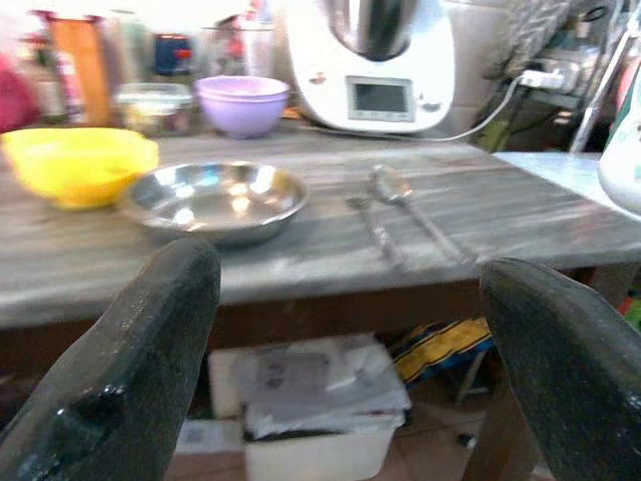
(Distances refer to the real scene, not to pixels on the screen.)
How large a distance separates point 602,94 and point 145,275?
2.840 ft

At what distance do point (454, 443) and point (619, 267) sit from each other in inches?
28.61

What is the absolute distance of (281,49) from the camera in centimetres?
77.6

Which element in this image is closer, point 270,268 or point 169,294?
point 169,294

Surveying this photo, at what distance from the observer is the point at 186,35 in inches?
30.72

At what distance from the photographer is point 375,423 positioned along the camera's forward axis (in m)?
0.771

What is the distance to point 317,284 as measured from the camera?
1.027 feet

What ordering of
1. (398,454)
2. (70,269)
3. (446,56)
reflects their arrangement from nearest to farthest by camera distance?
(70,269), (446,56), (398,454)

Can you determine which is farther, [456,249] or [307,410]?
[307,410]

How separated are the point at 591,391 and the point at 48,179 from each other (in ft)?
1.340

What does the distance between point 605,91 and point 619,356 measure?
837mm

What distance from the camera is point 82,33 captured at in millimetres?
550

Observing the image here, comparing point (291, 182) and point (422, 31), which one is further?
point (422, 31)

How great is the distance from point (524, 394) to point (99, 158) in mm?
370

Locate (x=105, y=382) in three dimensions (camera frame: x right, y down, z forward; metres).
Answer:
(-0.030, 0.019, 0.056)

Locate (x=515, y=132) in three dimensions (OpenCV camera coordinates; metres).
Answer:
(0.430, -0.240, 0.912)

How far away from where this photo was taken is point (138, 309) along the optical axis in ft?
0.221

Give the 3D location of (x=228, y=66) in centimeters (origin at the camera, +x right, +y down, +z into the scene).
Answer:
(-19.0, -34.7, 81.7)

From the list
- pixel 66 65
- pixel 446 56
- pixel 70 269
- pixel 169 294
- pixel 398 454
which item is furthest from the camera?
pixel 398 454

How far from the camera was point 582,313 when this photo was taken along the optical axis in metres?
0.070

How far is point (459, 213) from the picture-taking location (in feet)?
1.424

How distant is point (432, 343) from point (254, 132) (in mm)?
583

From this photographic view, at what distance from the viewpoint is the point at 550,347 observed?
0.074 meters
